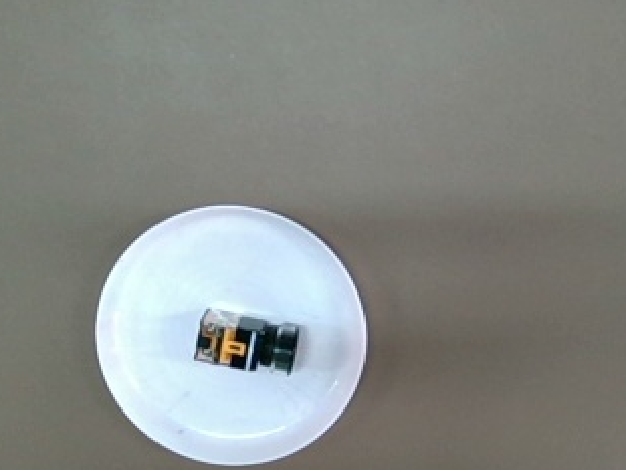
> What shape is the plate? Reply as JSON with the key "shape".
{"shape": "round"}
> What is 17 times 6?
It's 102.
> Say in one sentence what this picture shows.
The picture shows a small black and orange object lying on a white plate on a plain grey-brown surface.
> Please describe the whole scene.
A round white plate rests on a plain grey-brown surface. On the plate is a small black object with orange markings and a dark, rounded end. The rest of the surface is empty.
> need distance the plate at <182, 400> to pixel <39, 235>
[centimeters] Round it. Digits only.
15
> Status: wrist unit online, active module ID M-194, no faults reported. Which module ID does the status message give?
The active module ID is M-194.
